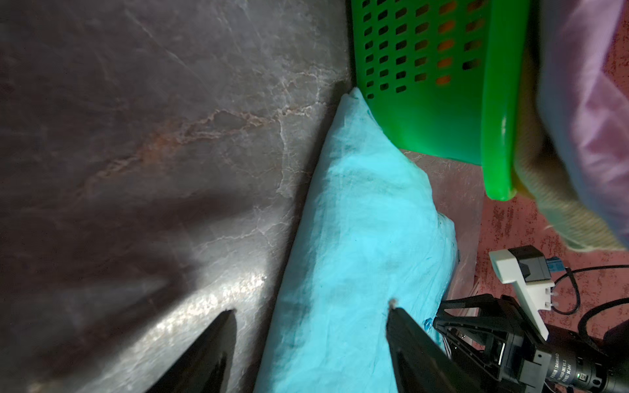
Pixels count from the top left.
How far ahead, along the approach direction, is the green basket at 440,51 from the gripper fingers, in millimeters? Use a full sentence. The along-axis distance from the fingertips to the green basket at 440,51 works out to 67mm.
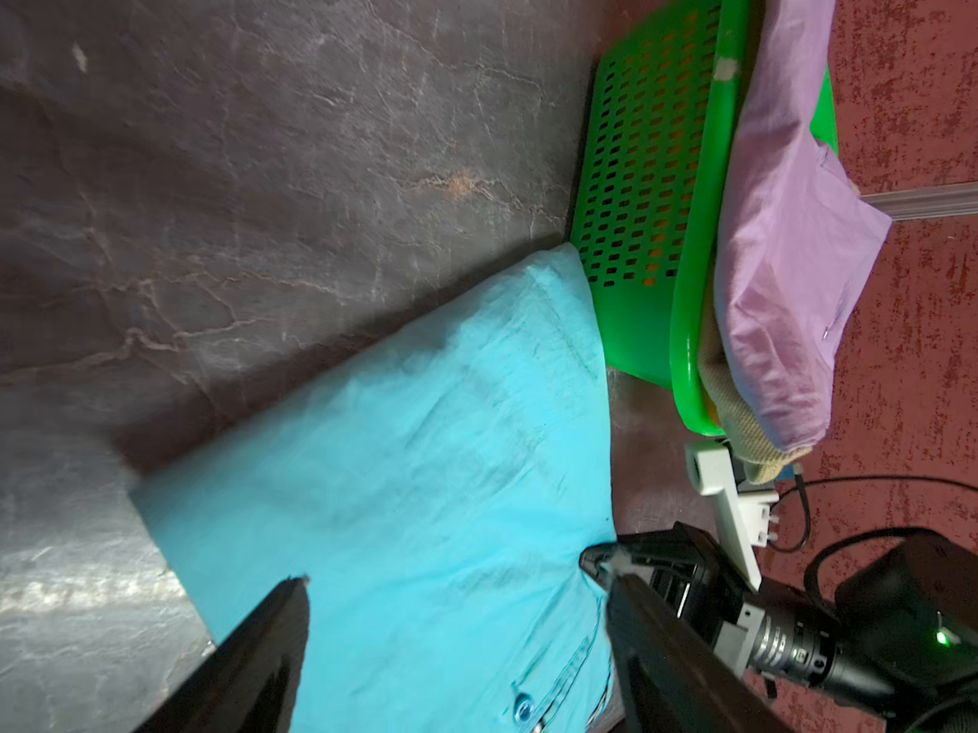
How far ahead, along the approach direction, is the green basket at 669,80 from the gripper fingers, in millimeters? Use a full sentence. The along-axis distance from the fingertips to the green basket at 669,80 works out to 195mm.
